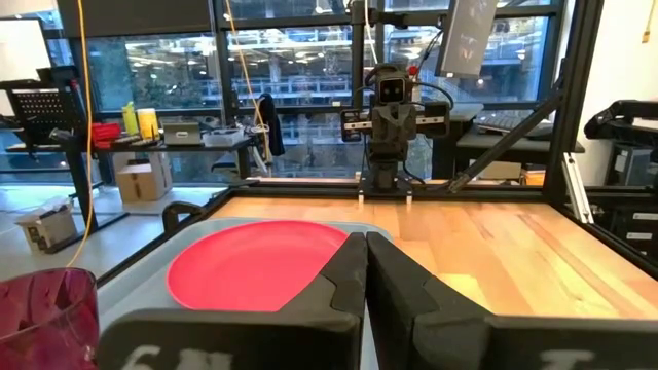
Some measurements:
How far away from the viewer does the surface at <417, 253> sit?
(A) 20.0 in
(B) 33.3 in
(A) 20.0 in
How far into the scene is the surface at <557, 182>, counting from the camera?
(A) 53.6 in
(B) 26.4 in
(B) 26.4 in
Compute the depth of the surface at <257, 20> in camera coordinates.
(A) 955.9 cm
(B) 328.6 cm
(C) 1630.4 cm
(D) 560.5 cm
(B) 328.6 cm
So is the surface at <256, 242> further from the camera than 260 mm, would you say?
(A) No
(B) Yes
(B) Yes
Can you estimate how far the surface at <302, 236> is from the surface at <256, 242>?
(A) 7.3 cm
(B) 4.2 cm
(A) 7.3 cm
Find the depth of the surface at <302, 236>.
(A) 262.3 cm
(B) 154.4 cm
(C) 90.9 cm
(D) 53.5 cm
(D) 53.5 cm
